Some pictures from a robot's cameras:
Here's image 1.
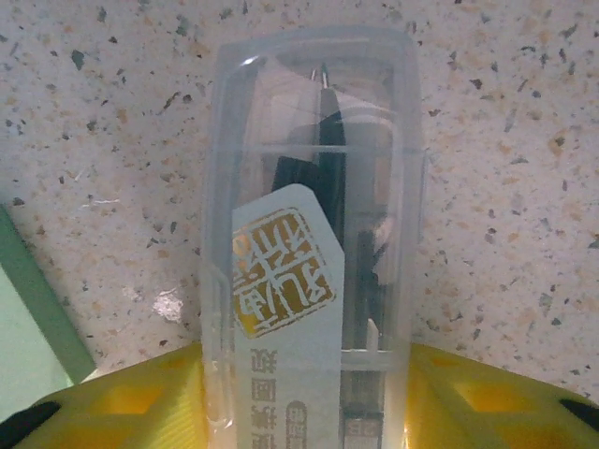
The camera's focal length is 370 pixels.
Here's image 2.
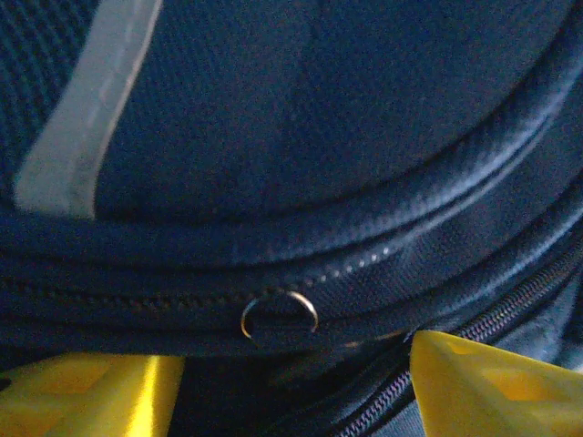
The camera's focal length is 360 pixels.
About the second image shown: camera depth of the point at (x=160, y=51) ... 0.067 m
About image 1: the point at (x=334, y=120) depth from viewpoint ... 0.082 m
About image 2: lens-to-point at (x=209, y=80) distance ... 0.068 m
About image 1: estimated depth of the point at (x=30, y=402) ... 0.094 m
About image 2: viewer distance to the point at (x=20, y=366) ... 0.073 m
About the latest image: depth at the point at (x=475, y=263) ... 0.082 m
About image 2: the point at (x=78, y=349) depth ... 0.069 m
